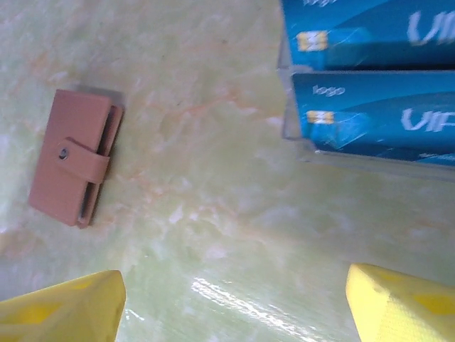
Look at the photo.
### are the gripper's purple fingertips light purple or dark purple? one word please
yellow

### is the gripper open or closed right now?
it's open

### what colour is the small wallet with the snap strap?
reddish brown

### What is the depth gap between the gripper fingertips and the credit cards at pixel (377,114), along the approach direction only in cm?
4.4

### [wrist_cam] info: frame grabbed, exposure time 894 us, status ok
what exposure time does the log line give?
894 us

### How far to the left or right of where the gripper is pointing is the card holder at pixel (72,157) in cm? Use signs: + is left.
12.8

